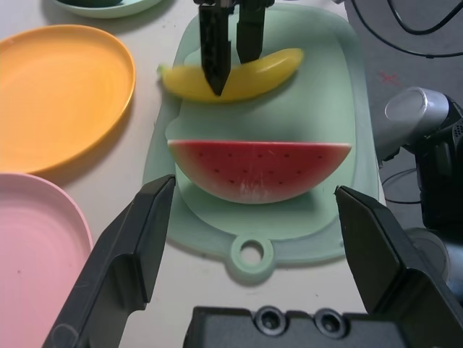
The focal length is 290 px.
(1) Roughly how long would you say the watermelon is?
A) 24.2 centimeters
B) 10.9 centimeters
C) 16.3 centimeters
D) 7.3 centimeters
Solution: B
(2) What's the distance between the curved yellow toy banana at (251, 79) and the round yellow-orange plate at (68, 75)?
A) 21.5 centimeters
B) 13.3 centimeters
Solution: A
(3) From the camera's point of view, is the round pink plate at (45, 238) or the round yellow-orange plate at (68, 75) farther away?
A) the round yellow-orange plate
B) the round pink plate
Solution: A
